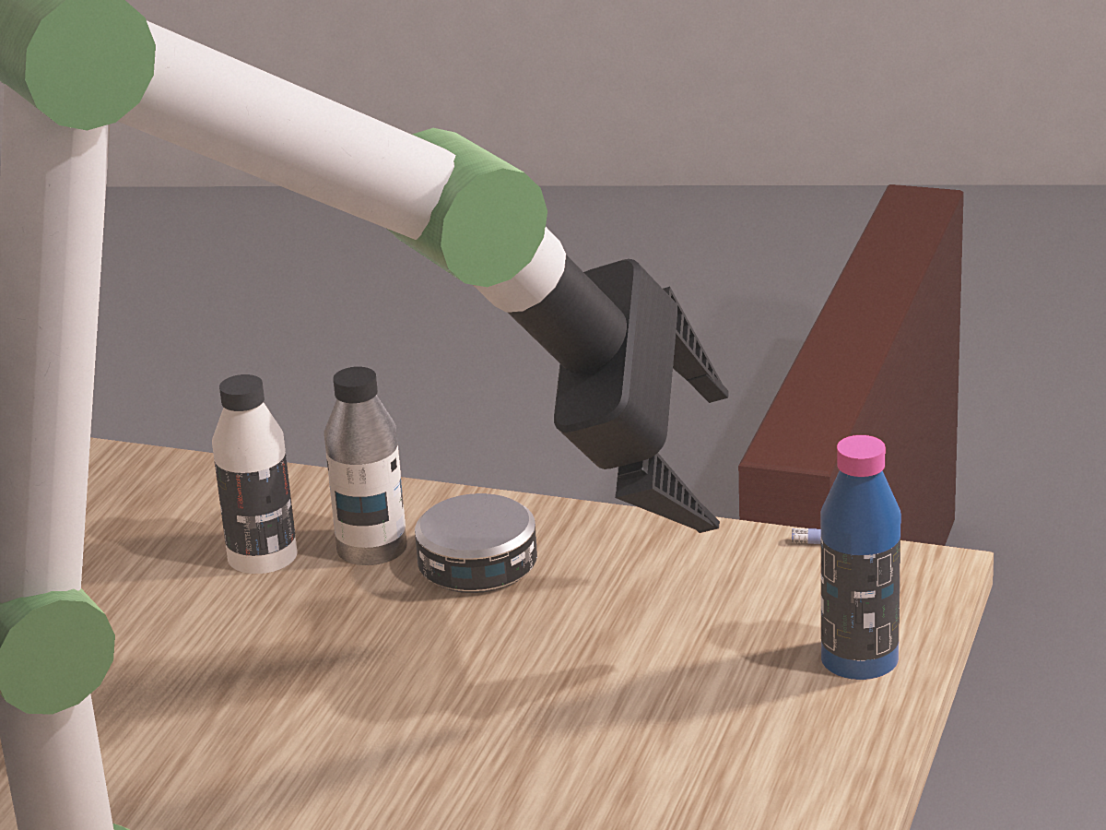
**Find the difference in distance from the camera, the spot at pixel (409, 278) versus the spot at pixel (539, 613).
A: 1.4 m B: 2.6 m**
B

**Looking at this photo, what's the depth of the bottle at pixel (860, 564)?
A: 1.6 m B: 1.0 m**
A

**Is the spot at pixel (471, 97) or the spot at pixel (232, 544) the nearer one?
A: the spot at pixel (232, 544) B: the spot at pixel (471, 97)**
A

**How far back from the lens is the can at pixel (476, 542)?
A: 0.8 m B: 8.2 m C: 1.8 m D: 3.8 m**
C

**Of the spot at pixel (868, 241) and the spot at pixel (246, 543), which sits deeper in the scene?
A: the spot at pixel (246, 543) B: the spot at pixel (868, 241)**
B

